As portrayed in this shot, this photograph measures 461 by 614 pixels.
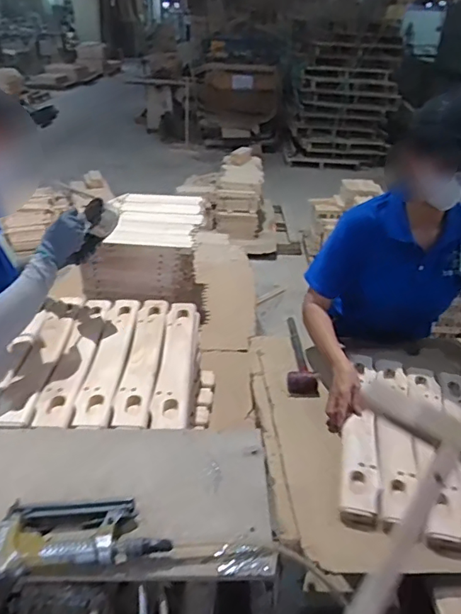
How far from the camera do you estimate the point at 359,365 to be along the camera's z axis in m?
1.278

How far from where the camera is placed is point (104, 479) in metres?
0.806

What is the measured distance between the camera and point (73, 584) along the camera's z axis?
0.671 metres

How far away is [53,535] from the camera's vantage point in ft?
2.329

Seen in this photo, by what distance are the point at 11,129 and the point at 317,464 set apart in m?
0.988

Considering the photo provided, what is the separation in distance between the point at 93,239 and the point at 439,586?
101.8 centimetres

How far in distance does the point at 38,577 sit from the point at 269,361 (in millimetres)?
788

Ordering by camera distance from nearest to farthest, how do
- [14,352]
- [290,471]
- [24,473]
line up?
[24,473], [290,471], [14,352]

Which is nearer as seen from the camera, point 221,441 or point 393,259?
point 221,441

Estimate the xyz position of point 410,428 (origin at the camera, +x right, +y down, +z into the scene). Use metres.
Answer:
(0.203, 0.137, 0.563)

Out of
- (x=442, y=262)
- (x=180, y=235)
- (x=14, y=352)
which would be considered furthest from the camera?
(x=180, y=235)

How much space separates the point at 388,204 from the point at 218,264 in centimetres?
83.9

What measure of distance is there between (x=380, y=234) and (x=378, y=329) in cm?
26.8

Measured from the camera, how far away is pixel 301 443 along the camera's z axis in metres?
1.065

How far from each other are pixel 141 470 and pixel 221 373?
63.8 cm

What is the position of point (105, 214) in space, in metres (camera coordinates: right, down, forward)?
(-0.298, -0.219, 1.208)

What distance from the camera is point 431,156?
1.190m

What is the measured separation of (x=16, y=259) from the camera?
1.235 meters

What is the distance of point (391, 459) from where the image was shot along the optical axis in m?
0.982

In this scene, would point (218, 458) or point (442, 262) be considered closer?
point (218, 458)

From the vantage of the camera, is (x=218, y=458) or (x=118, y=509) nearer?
(x=118, y=509)

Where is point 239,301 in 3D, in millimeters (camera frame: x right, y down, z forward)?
(33, -20, 1989)

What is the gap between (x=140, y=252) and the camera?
59.20 inches
